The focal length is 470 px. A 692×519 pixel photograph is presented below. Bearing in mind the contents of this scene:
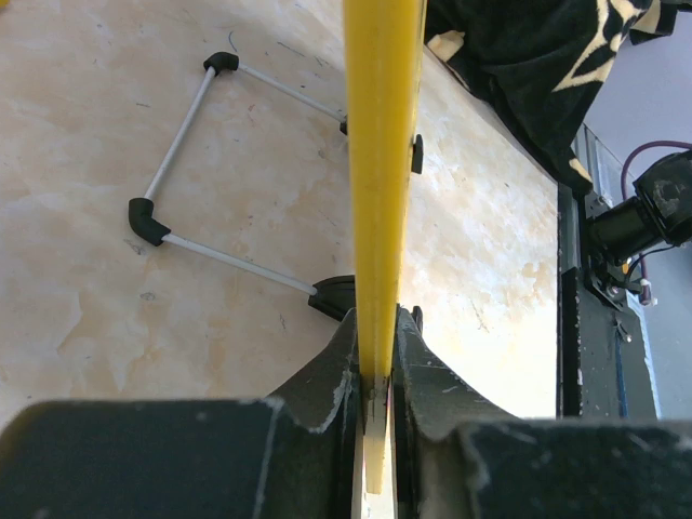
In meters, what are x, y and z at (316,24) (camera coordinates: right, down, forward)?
(-0.026, -0.208, 0.413)

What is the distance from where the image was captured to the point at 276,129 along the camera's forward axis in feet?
1.059

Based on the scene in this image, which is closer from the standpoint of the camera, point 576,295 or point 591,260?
point 576,295

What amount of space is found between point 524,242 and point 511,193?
0.065m

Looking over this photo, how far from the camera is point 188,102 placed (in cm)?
28.9

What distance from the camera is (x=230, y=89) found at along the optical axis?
0.315 metres

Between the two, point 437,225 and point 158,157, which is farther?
point 437,225

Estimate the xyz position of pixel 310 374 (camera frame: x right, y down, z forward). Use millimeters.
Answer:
(-7, 24, 97)

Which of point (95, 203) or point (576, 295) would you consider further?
point (576, 295)

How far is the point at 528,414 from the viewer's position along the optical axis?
0.336m

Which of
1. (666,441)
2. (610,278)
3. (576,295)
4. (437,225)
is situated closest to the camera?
(666,441)

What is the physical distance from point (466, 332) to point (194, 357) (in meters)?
0.198

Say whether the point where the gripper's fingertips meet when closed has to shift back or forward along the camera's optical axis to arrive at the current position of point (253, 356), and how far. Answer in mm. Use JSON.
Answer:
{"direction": "forward", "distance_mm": 87}

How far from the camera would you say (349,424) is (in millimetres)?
91

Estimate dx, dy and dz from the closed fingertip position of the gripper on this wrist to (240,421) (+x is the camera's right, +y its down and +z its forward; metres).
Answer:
(-0.018, -0.007, -0.114)

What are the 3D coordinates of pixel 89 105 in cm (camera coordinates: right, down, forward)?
(-13.3, -8.0, 24.9)

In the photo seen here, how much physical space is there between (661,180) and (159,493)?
0.562 metres

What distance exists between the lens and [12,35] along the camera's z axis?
24.3 centimetres

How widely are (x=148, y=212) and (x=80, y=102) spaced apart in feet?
0.233

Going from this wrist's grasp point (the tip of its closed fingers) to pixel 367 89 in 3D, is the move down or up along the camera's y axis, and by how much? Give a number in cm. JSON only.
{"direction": "up", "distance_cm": 3.8}

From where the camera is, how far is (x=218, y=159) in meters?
0.282

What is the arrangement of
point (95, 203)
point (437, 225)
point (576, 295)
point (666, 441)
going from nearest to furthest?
point (666, 441)
point (95, 203)
point (437, 225)
point (576, 295)

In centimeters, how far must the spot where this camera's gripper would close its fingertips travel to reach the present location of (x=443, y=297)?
20.3

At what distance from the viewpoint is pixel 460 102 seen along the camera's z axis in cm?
52.1

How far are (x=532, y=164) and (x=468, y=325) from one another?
0.314 m

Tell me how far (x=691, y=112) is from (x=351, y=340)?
0.839 meters

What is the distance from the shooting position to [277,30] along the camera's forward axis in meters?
0.376
